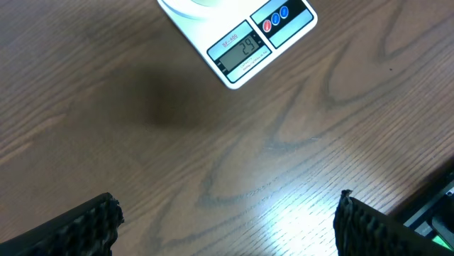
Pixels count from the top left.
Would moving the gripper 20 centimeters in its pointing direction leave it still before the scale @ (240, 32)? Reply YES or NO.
YES
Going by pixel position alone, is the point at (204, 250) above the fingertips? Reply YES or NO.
NO.
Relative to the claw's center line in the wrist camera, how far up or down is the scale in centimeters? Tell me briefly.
Target offset 5.2 centimeters up.
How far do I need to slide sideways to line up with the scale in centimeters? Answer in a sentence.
I'd say 1.5 centimeters right.
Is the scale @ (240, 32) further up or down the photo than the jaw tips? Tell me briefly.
In the photo, the scale @ (240, 32) appears further up.
